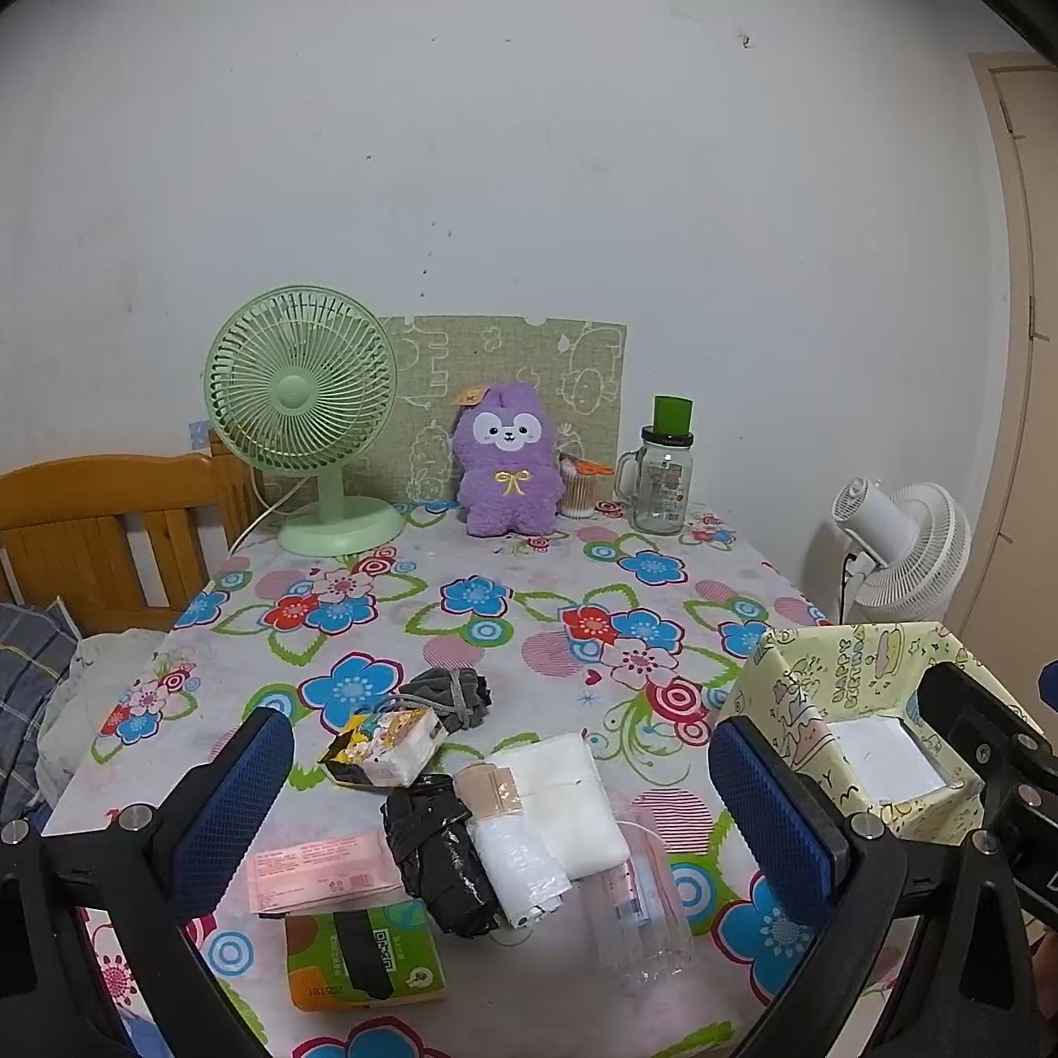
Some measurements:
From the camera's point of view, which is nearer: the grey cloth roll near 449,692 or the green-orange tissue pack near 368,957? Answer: Looks like the green-orange tissue pack.
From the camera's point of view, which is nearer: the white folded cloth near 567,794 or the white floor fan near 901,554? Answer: Looks like the white folded cloth.
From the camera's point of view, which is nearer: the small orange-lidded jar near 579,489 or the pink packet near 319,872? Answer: Looks like the pink packet.
